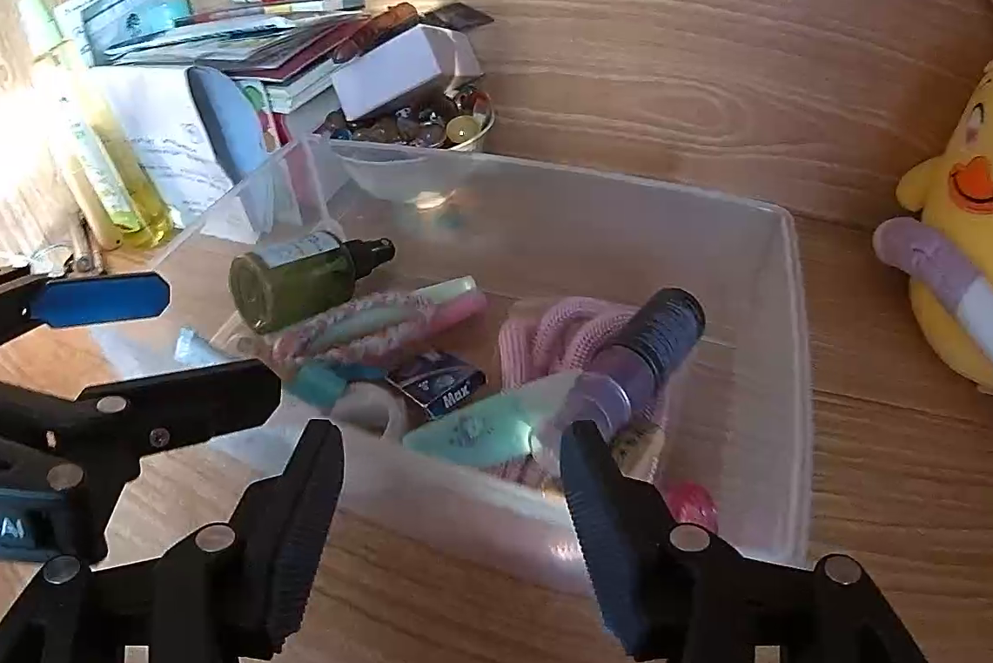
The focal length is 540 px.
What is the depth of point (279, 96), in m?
0.299
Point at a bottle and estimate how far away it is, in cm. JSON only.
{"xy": [281, 285], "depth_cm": 23.4}
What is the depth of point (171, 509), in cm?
20.8
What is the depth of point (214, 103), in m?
0.272
